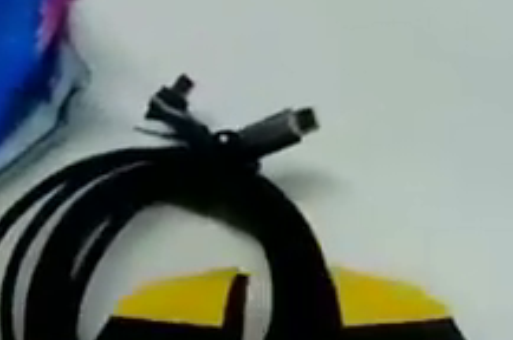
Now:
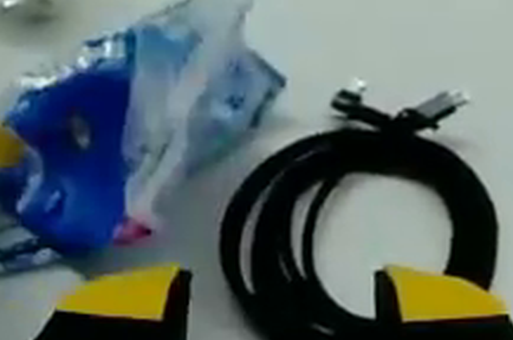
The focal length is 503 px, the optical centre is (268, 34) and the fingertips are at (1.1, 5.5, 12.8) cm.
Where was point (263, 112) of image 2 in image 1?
[70, 110]
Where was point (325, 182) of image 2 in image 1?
[114, 218]
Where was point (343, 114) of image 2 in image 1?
[159, 124]
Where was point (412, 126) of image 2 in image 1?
[240, 152]
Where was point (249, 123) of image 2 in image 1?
[54, 123]
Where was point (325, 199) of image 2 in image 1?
[113, 237]
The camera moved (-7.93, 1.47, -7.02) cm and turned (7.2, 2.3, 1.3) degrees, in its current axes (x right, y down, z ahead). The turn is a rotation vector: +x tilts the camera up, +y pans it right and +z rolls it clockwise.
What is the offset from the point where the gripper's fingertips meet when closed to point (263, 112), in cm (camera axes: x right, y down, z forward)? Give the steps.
Match in image 1: (70, 110)
Lens distortion: large, but it has little effect on this depth
With the camera's turn undone = (70, 110) rotated by (-7.2, -2.3, -1.3) degrees = (43, 183)
Shift in x = 43 − 263 = -220 px
Pixels from centre = 43 − 268 = -225 px
Depth = (focal length × move right − pixels from centre × move ahead) ÷ shift = (503 × (-7.93) − (-225) × (-7.02)) ÷ (-220) = (-3988.79 − 1579.5) ÷ (-220) = -5568.29 ÷ (-220) = 25.3 cm
Right of the camera = (x − centre x) × depth ÷ focal length = (263 − 268) × 25.3 ÷ 503 = -0.3 cm
Down from the camera = (y − centre y) × depth ÷ focal length = (112 − 34) × 25.3 ÷ 503 = 3.9 cm
From the fingertips = (right, down, depth) − fingertips = (-0.3, 3.9, 25.3) − (1.1, 5.5, 12.8) = (-1.4, -1.6, 12.5) cm
If I closed now, would that point be between the fingertips? no
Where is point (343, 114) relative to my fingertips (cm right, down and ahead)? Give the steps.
Match in image 1: (159, 124)
Lens distortion: small
With the camera's turn undone = (159, 124) rotated by (-7.2, -2.3, -1.3) degrees = (137, 195)
Shift in x = 137 − 343 = -206 px
Pixels from centre = 137 − 268 = -131 px
Depth = (focal length × move right − pixels from centre × move ahead) ÷ shift = (503 × (-7.93) − (-131) × (-7.02)) ÷ (-206) = (-3988.79 − 919.62) ÷ (-206) = -4908.41 ÷ (-206) = 23.8 cm
Right of the camera = (x − centre x) × depth ÷ focal length = (343 − 268) × 23.8 ÷ 503 = 3.5 cm
Down from the camera = (y − centre y) × depth ÷ focal length = (114 − 34) × 23.8 ÷ 503 = 3.8 cm
From the fingertips = (right, down, depth) − fingertips = (3.5, 3.8, 23.8) − (1.1, 5.5, 12.8) = (2.4, -1.7, 11.0) cm
If I closed now, would that point be between the fingertips? no
